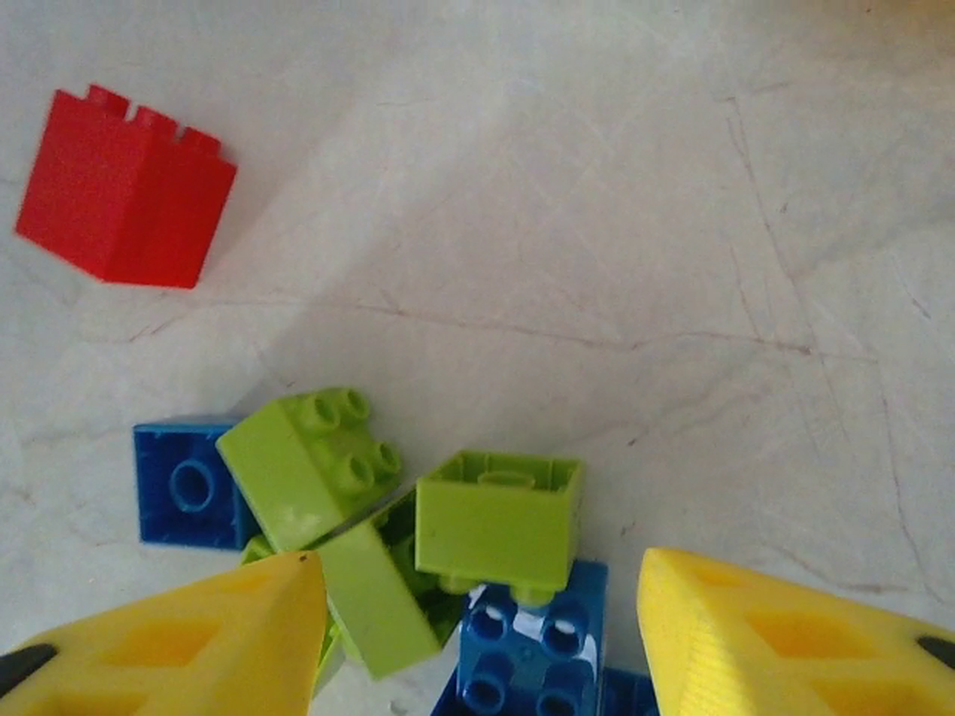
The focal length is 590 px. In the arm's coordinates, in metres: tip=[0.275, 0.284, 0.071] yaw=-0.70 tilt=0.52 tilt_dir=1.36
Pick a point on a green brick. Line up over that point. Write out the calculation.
Green brick: pixel (497, 519)
Spot straight below the gripper: (511, 534)
Gap right in the image: about -0.003 m
Gap up in the image: about 0.003 m
Image right, in the arm's axes = (cos(yaw), sin(yaw)) = (cos(-0.70), sin(-0.70)) = (0.765, -0.644)
Image up, in the arm's axes = (-sin(yaw), cos(yaw)) = (0.644, 0.765)
Move = gap right * image right + gap up * image up = -0.003 * (0.765, -0.644) + 0.003 * (0.644, 0.765) = (0.000, 0.004) m
Target = tip + move = (0.275, 0.284) + (0.000, 0.004) = (0.275, 0.288) m
Distance to move = sqrt(0.000^2 + 0.004^2) = 0.004 m
Lined up before moving (within 0.02 m)? 0.004 < 0.02, so yes
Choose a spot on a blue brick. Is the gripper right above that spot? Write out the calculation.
Blue brick: pixel (530, 651)
Spot straight below the gripper: (511, 534)
Gap right in the image: about 0.002 m
Gap up in the image: about -0.029 m
Image right, in the arm's axes = (cos(yaw), sin(yaw)) = (cos(-0.70), sin(-0.70)) = (0.765, -0.644)
Image up, in the arm's axes = (-sin(yaw), cos(yaw)) = (0.644, 0.765)
Move = gap right * image right + gap up * image up = 0.002 * (0.765, -0.644) + (-0.029) * (0.644, 0.765) = (-0.017, -0.023) m
Target = tip + move = (0.275, 0.284) + (-0.017, -0.023) = (0.258, 0.261) m
Distance to move = sqrt((-0.017)^2 + (-0.023)^2) = 0.029 m
Lined up (within 0.02 m)? 0.029 >= 0.02, so no
